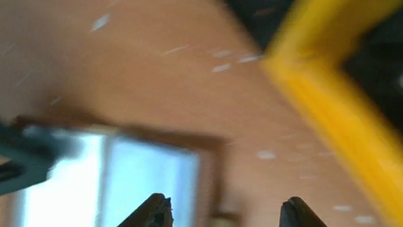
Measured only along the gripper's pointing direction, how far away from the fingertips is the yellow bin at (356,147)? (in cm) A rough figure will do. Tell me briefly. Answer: 6 centimeters.
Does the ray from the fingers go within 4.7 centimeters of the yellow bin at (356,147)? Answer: nope
